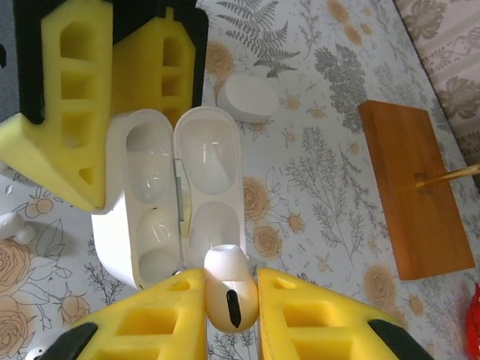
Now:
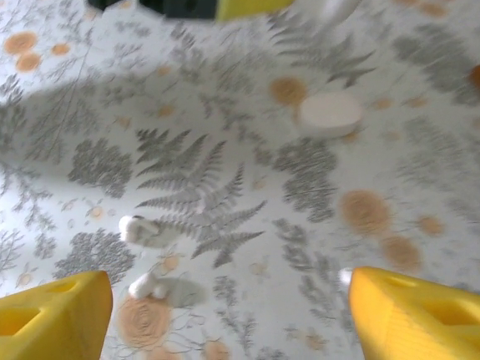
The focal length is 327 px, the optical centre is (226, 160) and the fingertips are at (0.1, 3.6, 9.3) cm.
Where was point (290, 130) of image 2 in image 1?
[208, 100]
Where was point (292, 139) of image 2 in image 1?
[207, 110]
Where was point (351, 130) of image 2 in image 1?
[261, 120]
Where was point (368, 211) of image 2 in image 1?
[253, 199]
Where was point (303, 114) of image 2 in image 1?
[225, 89]
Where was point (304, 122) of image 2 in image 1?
[224, 97]
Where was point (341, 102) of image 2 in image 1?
[263, 91]
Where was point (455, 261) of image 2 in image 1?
[304, 255]
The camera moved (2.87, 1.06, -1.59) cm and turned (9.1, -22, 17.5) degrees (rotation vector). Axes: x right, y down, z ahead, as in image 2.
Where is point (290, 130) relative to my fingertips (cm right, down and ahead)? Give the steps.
Same point in image 1: (208, 100)
Lens distortion: small
Corrected for the turn = (208, 100) rotated by (-9.1, 22, -17.5) degrees = (325, 140)
Parallax in x = 325 - 290 = 35 px
Pixels from centre = 325 - 226 = 99 px
Depth = (focal length * move right - pixels from centre * move ahead) / parallax = (327 * 2.87 - 99 * (-1.59)) / 35 = (938.49 - (-157.41)) / 35 = 1095.9 / 35 = 31.3 cm
Right of the camera = (x - centre x) * depth / focal length = (290 - 226) * 31.3 / 327 = 6.1 cm
Down from the camera = (y - centre y) * depth / focal length = (130 - 160) * 31.3 / 327 = -2.9 cm
Offset = (right, down, depth) - fingertips = (6.1, -2.9, 31.3) - (0.1, 3.6, 9.3) = (6.0, -6.5, 22.0) cm
If I closed now, would that point be between the fingertips? no
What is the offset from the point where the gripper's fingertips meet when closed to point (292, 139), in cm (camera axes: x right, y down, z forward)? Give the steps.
Same point in image 1: (207, 110)
Lens distortion: small
Corrected for the turn = (207, 110) rotated by (-9.1, 22, -17.5) degrees = (327, 150)
Parallax in x = 327 - 292 = 35 px
Pixels from centre = 327 - 226 = 101 px
Depth = (focal length * move right - pixels from centre * move ahead) / parallax = (327 * 2.87 - 101 * (-1.59)) / 35 = (938.49 - (-160.59)) / 35 = 1099.08 / 35 = 31.4 cm
Right of the camera = (x - centre x) * depth / focal length = (292 - 226) * 31.4 / 327 = 6.3 cm
Down from the camera = (y - centre y) * depth / focal length = (139 - 160) * 31.4 / 327 = -2.0 cm
Offset = (right, down, depth) - fingertips = (6.3, -2.0, 31.4) - (0.1, 3.6, 9.3) = (6.2, -5.6, 22.1) cm
If I closed now, would that point be between the fingertips? no
